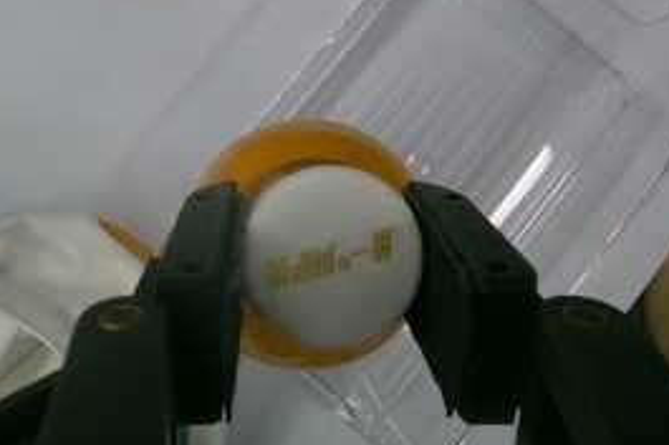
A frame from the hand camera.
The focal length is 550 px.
Q1. How far does the camera sit from the white cap at x=331, y=236? Report lengths in cm. Number only.
A1. 9.0

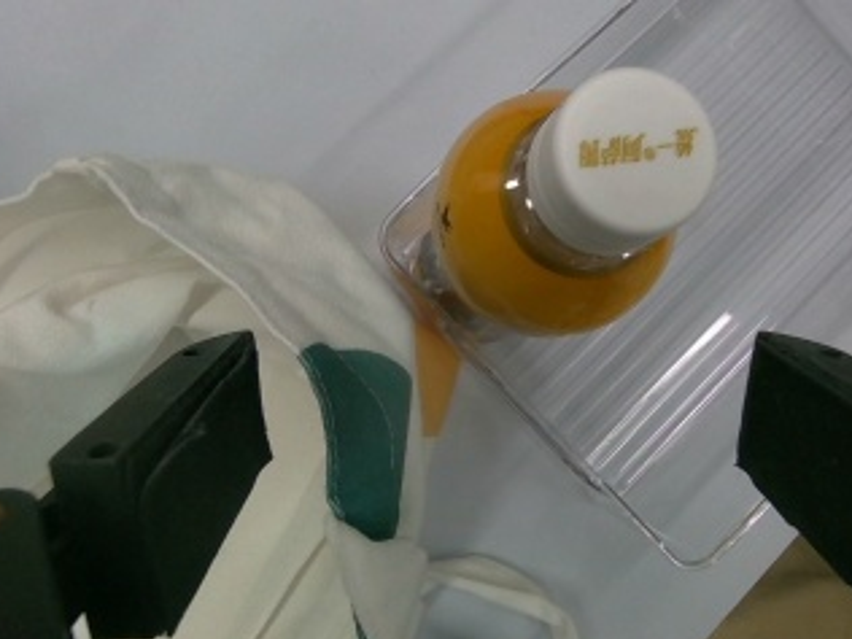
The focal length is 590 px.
Q2. How far does the camera sit from the bag at x=44, y=289? Report lengths in cm. Number only.
A2. 17.3

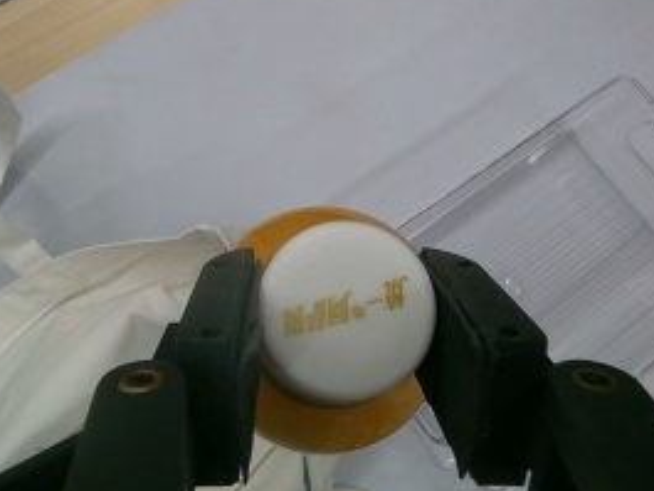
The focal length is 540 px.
Q3. How far does the camera sit from the white cap at x=346, y=284? Report lengths in cm. Number only.
A3. 9.0

